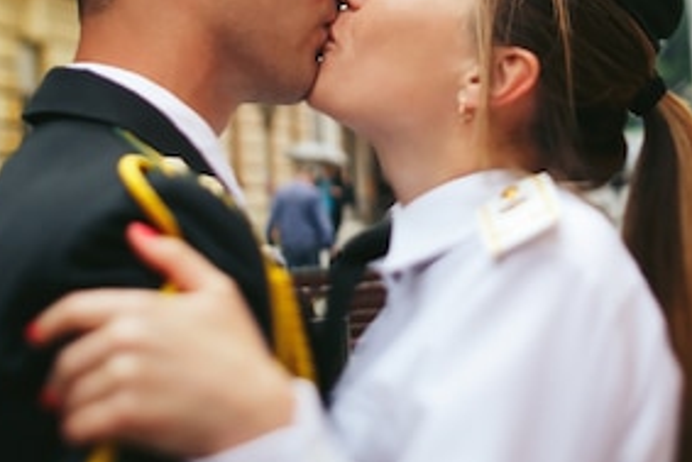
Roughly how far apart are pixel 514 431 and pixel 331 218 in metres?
20.9

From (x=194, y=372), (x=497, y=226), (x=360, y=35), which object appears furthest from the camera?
(x=360, y=35)

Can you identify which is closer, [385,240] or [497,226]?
[497,226]

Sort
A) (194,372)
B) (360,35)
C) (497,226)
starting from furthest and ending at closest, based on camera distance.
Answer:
1. (360,35)
2. (497,226)
3. (194,372)

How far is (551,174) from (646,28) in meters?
0.24

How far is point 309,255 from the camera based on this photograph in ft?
54.2

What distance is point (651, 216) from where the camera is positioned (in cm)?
205

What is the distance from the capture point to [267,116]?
2817 cm

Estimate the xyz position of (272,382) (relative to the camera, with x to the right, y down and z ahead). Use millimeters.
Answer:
(-68, 142, 1473)

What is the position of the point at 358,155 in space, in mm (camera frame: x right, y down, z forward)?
(310, -1908, 39002)

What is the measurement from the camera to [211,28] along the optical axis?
1935 millimetres

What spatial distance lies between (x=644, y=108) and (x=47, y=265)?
0.95m

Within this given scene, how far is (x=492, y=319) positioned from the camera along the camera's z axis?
157 cm

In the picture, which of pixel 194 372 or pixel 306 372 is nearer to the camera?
pixel 194 372

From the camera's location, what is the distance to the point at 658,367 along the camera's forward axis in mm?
1638

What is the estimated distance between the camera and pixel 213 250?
1.59m

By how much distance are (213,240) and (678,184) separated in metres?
0.73

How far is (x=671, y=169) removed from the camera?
80.6 inches

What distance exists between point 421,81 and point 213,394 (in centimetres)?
67

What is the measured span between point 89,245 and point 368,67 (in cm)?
62

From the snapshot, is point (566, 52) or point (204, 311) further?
point (566, 52)

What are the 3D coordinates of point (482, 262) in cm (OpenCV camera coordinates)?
(15, 3, 165)

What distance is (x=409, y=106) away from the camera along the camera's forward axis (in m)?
1.99
